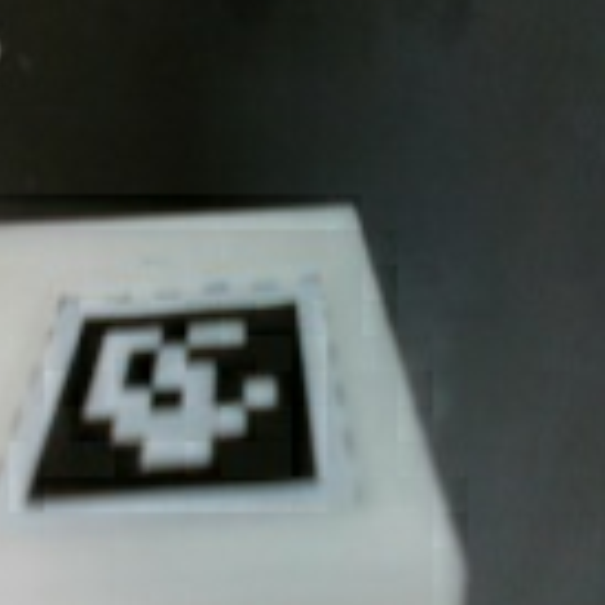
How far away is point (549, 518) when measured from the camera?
0.15m

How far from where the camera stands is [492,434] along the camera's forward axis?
145 millimetres

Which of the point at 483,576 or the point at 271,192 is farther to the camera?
the point at 483,576

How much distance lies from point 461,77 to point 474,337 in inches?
1.16

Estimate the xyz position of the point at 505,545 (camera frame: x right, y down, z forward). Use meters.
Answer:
(0.043, 0.029, 0.150)

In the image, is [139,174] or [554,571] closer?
[139,174]

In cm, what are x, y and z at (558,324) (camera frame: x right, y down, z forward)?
(5.0, 0.2, 14.0)

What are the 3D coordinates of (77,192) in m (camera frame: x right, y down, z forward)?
(-0.042, -0.012, 0.128)

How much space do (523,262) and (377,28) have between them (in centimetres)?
3.9

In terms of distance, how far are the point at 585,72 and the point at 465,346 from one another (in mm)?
35

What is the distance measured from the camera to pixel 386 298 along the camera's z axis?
13.6 cm

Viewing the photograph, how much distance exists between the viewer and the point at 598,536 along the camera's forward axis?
151 millimetres

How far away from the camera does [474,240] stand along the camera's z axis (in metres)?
0.14

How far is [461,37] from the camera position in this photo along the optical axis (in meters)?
0.13

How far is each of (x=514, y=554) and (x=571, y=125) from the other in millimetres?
52

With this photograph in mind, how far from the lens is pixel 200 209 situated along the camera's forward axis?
130mm

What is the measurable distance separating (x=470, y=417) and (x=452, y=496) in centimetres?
1.1

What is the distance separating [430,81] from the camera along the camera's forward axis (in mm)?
128

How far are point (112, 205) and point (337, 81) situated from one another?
0.04 metres

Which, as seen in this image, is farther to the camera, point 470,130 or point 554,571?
point 554,571

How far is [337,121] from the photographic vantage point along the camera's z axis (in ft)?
0.42
